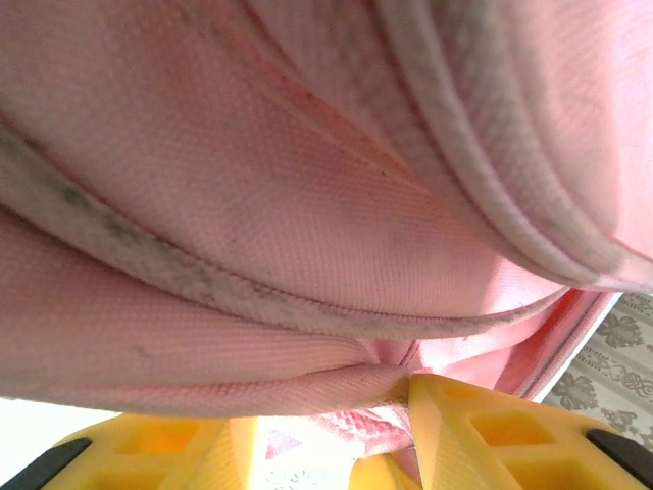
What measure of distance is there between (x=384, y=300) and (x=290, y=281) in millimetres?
21

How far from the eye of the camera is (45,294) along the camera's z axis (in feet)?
0.165

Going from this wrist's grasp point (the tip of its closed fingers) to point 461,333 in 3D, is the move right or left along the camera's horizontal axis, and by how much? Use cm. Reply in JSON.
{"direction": "right", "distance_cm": 2.8}

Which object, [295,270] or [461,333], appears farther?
[461,333]

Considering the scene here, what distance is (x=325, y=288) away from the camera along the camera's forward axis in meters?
0.068

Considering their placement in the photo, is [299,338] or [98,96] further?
[299,338]

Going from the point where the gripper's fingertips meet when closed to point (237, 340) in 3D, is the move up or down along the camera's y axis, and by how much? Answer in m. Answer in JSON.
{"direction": "up", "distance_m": 0.020}

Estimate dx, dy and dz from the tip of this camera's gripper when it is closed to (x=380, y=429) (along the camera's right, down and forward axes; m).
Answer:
(0.014, 0.024, 0.033)

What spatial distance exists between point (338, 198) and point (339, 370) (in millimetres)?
34

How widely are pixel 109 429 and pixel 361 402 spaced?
46 mm

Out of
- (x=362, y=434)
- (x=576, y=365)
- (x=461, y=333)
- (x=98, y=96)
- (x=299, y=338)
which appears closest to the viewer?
(x=98, y=96)

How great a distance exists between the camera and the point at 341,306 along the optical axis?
0.071 m

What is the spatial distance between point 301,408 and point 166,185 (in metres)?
0.044

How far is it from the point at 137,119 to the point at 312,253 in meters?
0.032

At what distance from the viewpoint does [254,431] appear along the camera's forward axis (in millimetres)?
78

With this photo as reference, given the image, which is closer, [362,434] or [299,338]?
[299,338]

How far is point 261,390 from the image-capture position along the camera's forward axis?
0.065m

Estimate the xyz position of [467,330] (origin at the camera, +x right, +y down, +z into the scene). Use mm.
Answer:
(31, 19, 90)

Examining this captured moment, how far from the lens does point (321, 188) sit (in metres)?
0.062

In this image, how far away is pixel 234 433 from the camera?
6.8cm

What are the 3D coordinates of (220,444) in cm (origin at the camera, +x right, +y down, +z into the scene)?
(-1.8, 3.2, 6.4)

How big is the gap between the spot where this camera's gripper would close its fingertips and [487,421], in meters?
0.035

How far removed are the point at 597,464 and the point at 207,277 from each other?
61mm

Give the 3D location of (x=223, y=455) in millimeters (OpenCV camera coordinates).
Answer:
(-17, 34, 63)

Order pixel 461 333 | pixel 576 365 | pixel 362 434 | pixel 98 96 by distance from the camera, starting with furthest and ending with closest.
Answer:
1. pixel 576 365
2. pixel 362 434
3. pixel 461 333
4. pixel 98 96

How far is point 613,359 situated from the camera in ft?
2.246

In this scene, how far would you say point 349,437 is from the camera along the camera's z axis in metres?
0.126
